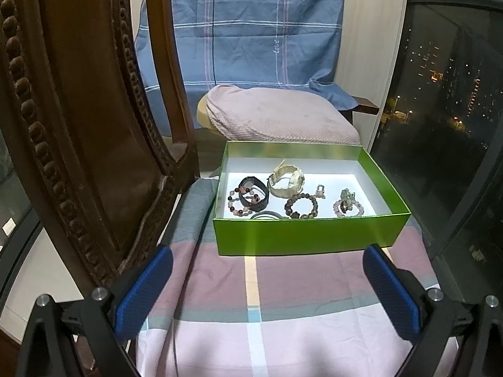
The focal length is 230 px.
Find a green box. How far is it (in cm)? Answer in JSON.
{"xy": [337, 166], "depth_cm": 46.7}
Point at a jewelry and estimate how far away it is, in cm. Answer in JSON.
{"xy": [290, 202], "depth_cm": 39.5}
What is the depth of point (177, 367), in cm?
17.0
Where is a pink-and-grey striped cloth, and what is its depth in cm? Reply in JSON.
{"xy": [280, 343], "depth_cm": 20.9}
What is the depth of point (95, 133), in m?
0.146
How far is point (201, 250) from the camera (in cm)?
30.5
